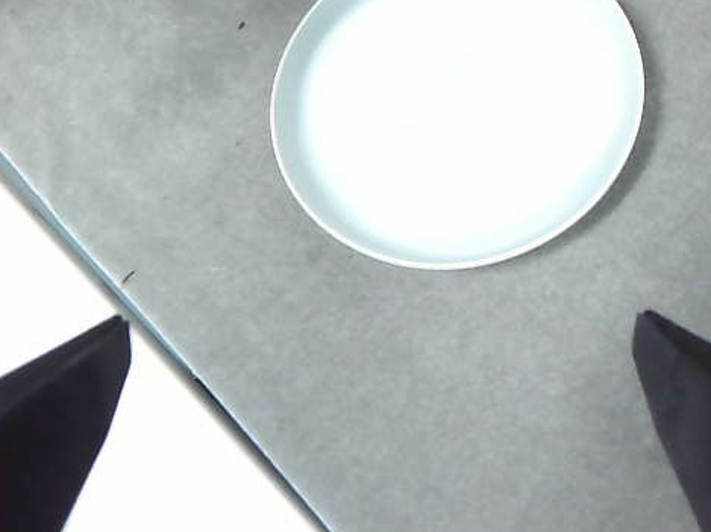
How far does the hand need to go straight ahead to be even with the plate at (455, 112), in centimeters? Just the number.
23.4
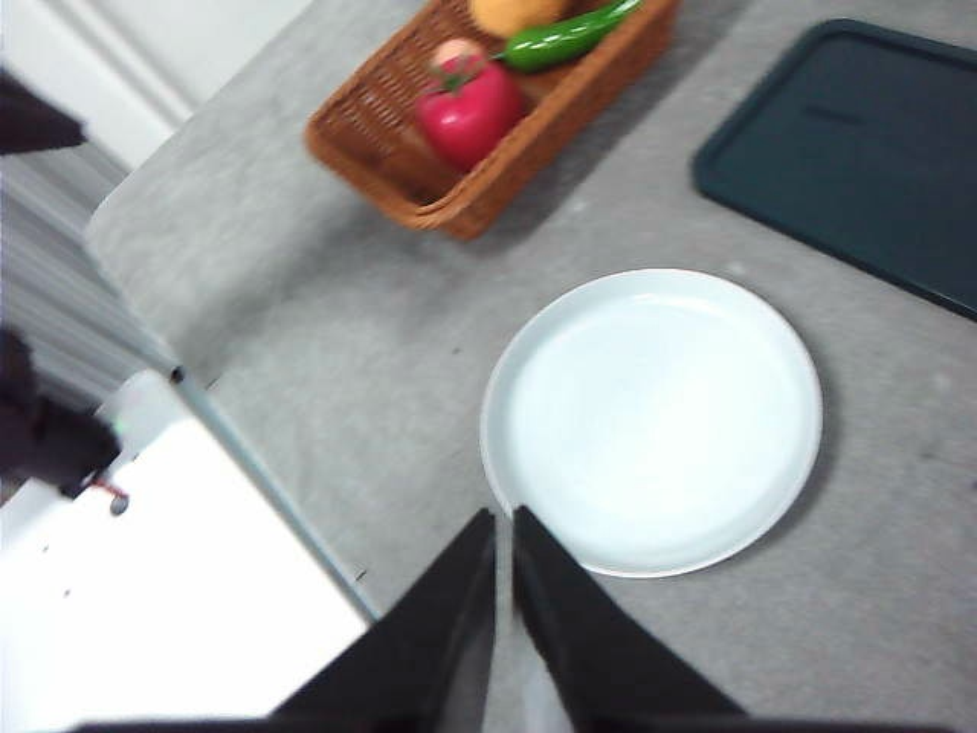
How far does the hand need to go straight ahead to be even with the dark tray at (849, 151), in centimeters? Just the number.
33.9
